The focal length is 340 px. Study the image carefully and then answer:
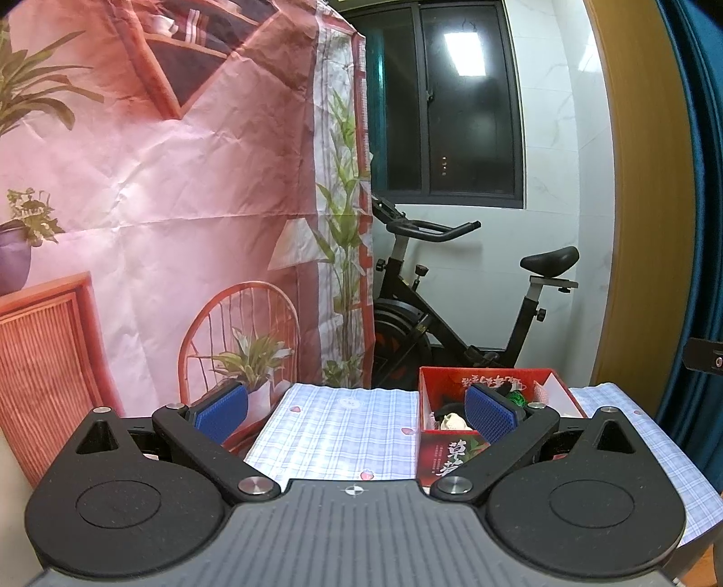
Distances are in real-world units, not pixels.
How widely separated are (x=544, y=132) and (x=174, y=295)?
1568 millimetres

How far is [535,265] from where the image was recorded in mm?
1132

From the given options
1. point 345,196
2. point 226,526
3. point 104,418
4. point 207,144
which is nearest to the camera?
point 226,526

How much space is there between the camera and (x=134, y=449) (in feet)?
0.209

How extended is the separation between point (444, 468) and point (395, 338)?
94.3 centimetres

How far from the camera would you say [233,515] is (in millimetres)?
50

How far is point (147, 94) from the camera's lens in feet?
1.281

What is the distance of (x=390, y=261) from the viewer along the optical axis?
1.380 meters

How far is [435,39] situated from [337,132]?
3.700 feet

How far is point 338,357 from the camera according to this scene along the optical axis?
3.710ft

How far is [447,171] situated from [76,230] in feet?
5.258

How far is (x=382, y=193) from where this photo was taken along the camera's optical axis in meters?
1.738

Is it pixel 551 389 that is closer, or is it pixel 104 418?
pixel 104 418

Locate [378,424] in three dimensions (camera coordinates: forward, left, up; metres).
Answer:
(0.698, -0.050, -0.256)

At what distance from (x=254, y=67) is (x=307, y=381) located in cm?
84.7

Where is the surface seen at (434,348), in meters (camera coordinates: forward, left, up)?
(1.436, -0.341, -0.185)

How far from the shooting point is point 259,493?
0.186 ft

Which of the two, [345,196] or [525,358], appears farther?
[525,358]

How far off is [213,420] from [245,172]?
64.4 centimetres

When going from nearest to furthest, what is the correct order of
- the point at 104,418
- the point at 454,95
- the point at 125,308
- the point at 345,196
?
1. the point at 104,418
2. the point at 125,308
3. the point at 345,196
4. the point at 454,95

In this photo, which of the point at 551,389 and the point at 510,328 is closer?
the point at 551,389

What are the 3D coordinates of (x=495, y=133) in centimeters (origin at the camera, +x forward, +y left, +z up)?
(142.4, -69.1, 85.3)

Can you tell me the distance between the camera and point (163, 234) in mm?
484
